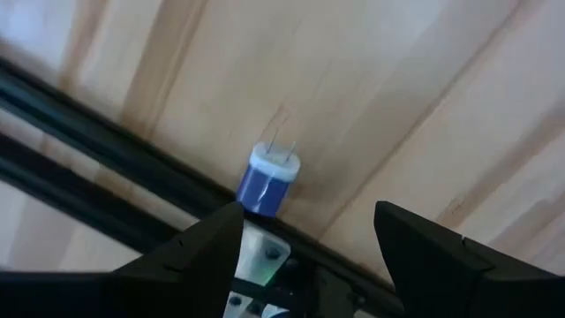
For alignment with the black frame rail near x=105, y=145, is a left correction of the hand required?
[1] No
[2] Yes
2

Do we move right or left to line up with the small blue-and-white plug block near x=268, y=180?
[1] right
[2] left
2

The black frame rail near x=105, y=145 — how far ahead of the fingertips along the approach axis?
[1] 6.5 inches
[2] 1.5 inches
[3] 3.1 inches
3

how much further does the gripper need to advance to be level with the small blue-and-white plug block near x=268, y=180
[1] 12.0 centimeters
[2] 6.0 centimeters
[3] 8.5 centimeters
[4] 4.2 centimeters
2

